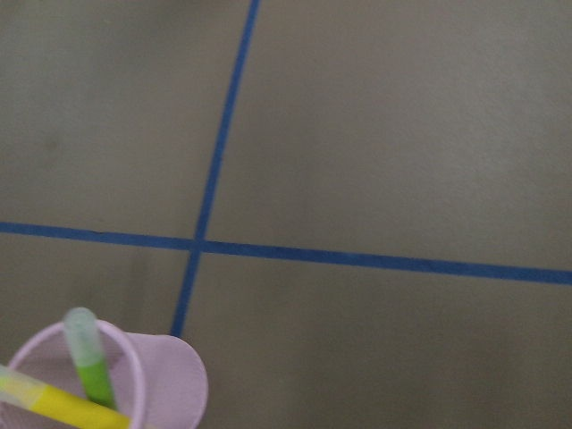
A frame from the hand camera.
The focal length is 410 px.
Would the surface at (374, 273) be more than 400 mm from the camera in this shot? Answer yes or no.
No.

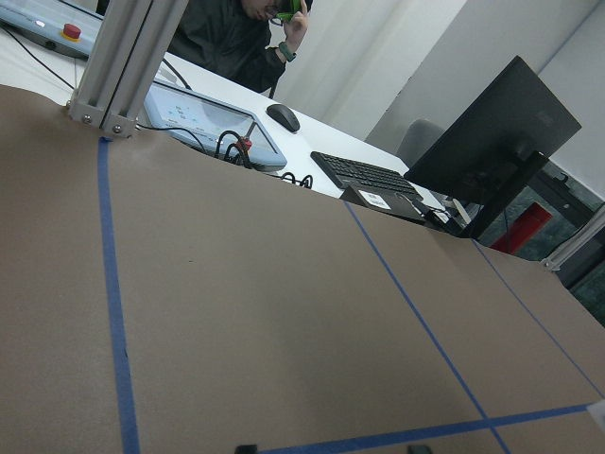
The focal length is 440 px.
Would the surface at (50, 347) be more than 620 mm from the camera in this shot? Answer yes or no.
No.

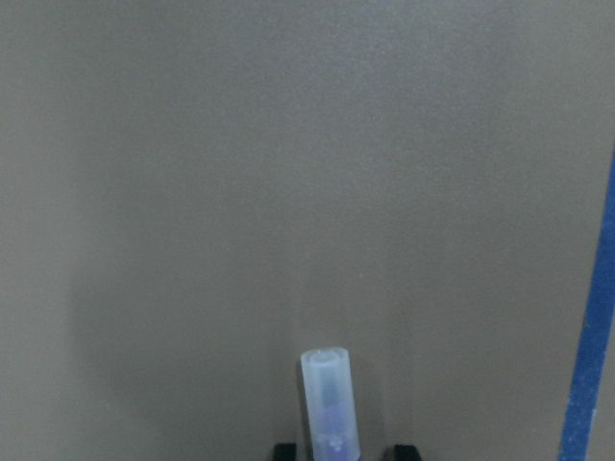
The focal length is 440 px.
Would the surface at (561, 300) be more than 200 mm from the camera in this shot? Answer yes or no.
No.

